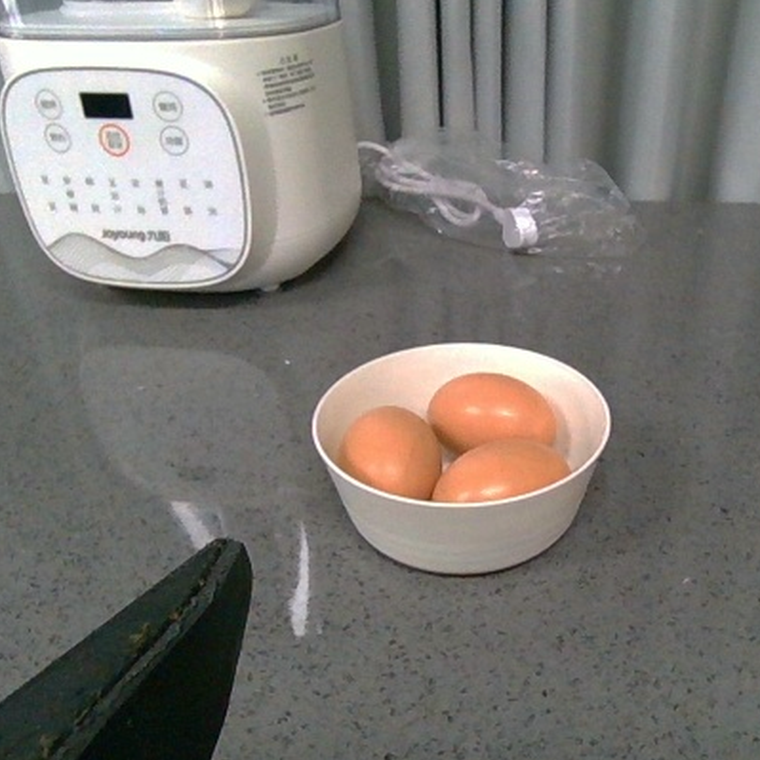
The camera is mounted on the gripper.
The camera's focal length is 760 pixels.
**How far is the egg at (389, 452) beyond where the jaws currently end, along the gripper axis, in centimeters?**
16.8 cm

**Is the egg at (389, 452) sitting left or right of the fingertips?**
Left

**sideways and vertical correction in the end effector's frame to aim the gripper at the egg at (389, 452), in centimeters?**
Left: 4.4 cm, down: 9.9 cm

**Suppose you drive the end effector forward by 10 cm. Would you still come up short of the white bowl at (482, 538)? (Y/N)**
Y

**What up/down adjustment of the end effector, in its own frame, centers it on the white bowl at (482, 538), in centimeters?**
Down: 11.3 cm

